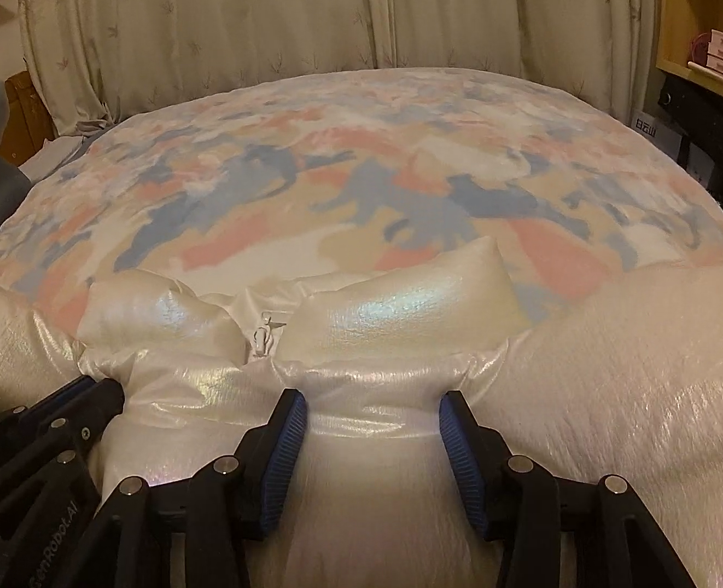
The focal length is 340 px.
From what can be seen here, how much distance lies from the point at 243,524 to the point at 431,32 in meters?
1.262

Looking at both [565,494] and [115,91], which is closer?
[565,494]

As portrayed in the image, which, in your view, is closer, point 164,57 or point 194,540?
point 194,540

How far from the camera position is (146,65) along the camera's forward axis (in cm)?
90.8

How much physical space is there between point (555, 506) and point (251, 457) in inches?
2.96

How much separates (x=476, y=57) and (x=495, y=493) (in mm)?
1269

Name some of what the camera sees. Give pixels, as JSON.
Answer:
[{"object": "collar", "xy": [396, 311]}]

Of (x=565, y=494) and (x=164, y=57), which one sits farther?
(x=164, y=57)

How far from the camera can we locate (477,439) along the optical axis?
0.279 ft

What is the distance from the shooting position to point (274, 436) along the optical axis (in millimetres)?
87

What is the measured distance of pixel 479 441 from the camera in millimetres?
84

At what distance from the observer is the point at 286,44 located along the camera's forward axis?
0.910 metres

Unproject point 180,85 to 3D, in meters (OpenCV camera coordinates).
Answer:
(-0.702, -0.825, 0.989)

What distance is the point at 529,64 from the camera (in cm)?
89.4

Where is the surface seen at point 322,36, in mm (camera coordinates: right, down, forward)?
(-130, -877, 891)

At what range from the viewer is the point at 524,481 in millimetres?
63

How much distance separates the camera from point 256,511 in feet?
0.202

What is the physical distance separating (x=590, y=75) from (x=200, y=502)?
1.346m
